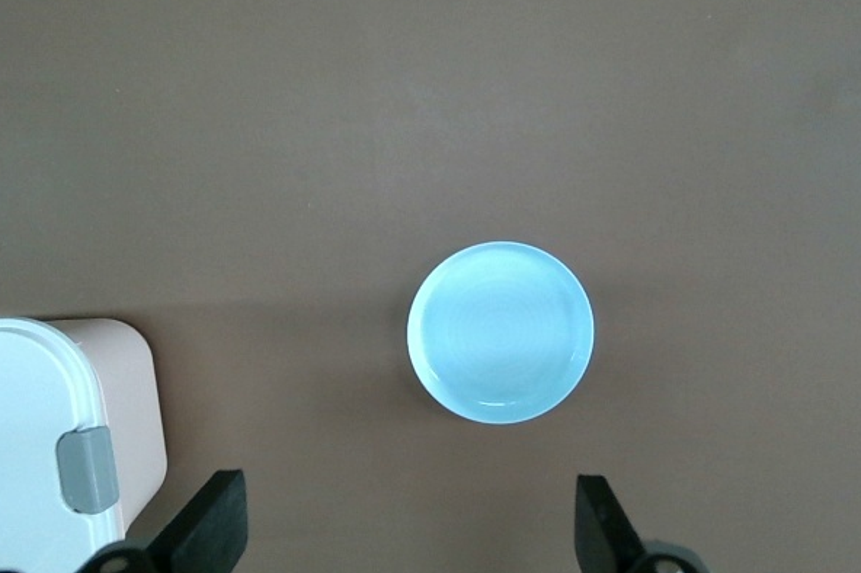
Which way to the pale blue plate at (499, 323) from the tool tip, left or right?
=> Horizontally, the pale blue plate at (499, 323) is offset from the gripper to the right.
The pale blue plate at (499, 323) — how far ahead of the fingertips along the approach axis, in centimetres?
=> For the fingertips to be even with the pale blue plate at (499, 323), the arm must advance 40.7 cm.
